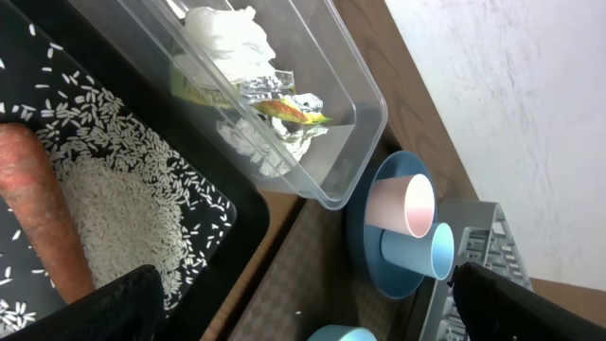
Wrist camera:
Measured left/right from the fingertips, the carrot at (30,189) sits 6 in left.
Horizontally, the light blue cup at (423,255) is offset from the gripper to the right.
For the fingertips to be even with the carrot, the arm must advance 3 in.
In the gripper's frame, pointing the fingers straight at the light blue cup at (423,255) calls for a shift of 6 in right and 8 in down.
